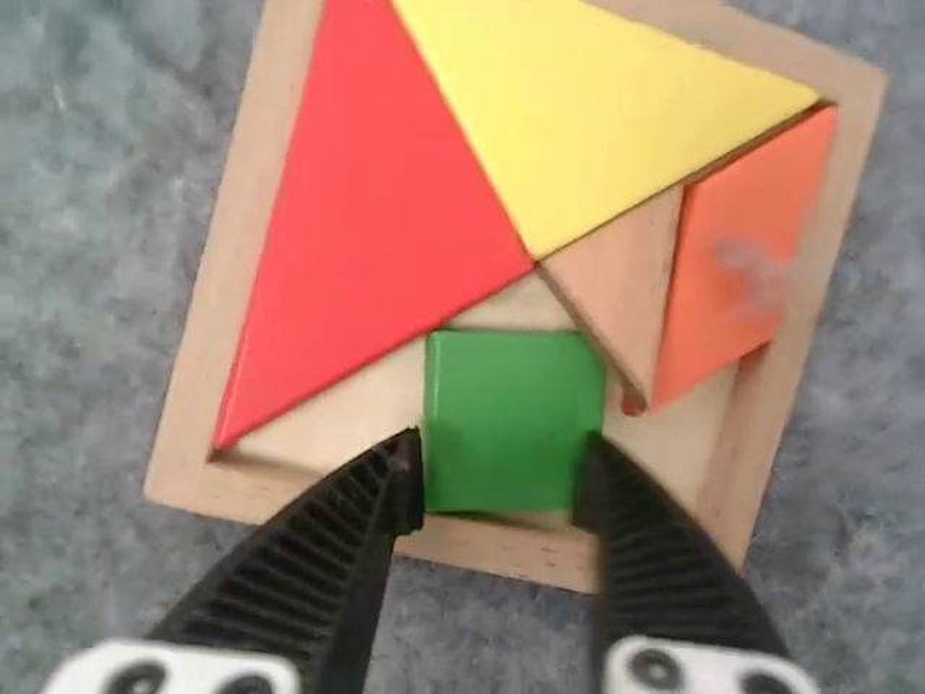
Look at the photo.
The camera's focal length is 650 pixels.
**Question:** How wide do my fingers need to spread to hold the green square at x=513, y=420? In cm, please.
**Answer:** 3.7 cm.

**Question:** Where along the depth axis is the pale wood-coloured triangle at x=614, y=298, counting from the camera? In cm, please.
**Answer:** 13.1 cm.

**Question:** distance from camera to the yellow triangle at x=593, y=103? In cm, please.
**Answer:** 12.9 cm.

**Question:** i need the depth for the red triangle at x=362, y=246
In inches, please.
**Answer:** 5.0 in.

